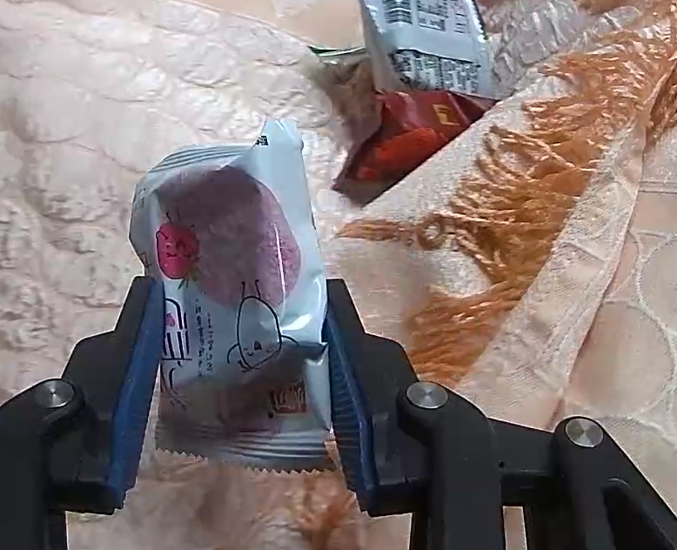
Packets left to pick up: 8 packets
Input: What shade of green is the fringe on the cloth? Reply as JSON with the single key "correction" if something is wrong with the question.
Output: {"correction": "The fringe is orange, not green."}
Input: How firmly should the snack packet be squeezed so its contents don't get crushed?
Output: Gently, with light pressure.
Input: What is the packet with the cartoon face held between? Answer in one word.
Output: Jaws
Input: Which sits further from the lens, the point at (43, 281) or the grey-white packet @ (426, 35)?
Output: That's the grey-white packet @ (426, 35).
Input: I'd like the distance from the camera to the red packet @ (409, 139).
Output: Depth: 19cm.
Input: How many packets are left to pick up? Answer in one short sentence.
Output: There are 8 packets left to pick up.
